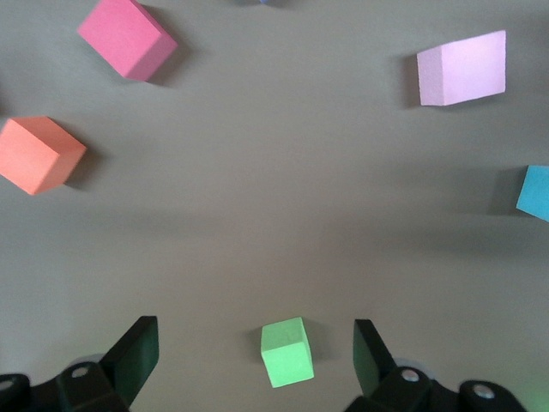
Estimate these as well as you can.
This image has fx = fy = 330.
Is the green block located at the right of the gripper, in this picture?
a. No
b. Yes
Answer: b
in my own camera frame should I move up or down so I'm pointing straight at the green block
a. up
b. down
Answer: b
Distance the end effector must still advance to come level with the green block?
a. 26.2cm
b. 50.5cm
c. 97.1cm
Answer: a
